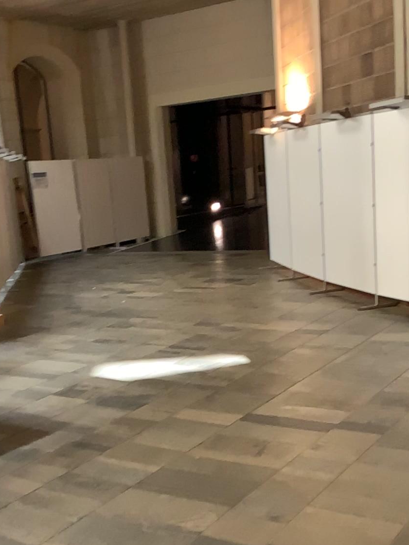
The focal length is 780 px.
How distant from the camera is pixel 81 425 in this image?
16.0 feet

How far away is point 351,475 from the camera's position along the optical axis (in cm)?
383

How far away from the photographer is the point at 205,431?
4.62m

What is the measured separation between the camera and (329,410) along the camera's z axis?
484 centimetres

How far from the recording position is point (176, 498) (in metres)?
3.71

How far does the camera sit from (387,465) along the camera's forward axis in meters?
3.93
